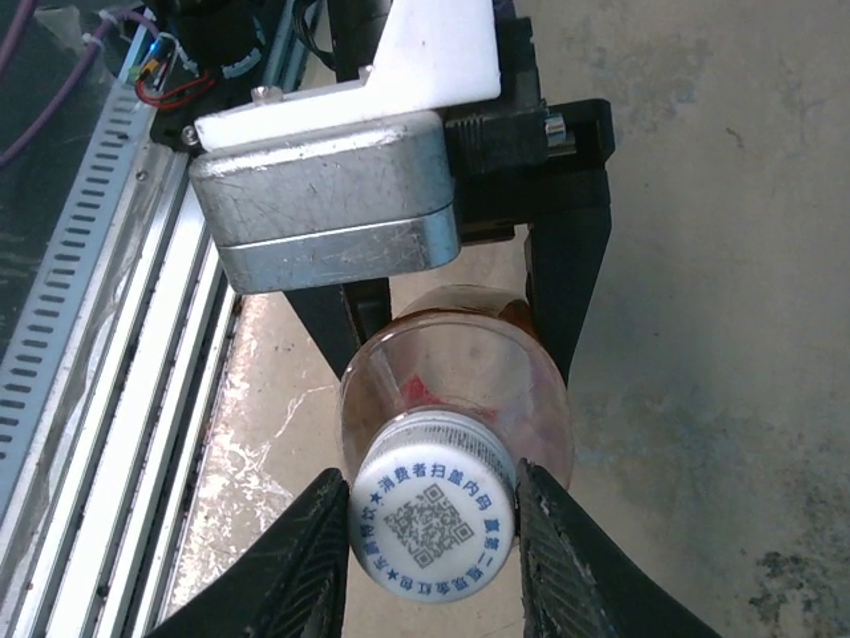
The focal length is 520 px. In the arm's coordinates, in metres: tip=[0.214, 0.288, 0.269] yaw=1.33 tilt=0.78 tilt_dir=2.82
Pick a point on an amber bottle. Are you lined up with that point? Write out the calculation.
Amber bottle: at (452, 379)
Where the gripper would land, going straight down: (433, 493)
Gap right in the image ≈ 0.006 m
Gap up in the image ≈ 0.026 m
Image right, in the arm's axes = (cos(yaw), sin(yaw)) = (cos(1.33), sin(1.33)) = (0.238, 0.971)
Image up, in the arm's axes = (-sin(yaw), cos(yaw)) = (-0.971, 0.238)
Move = gap right × image right + gap up × image up = 0.006 × (0.238, 0.971) + 0.026 × (-0.971, 0.238) = (-0.024, 0.012) m
New position = tip + move = (0.214, 0.288) + (-0.024, 0.012) = (0.190, 0.300) m
Length of the move = √((-0.024)² + 0.012²) = 0.027 m
Lined up (within 0.02 m)? 0.027 ≥ 0.02, so no
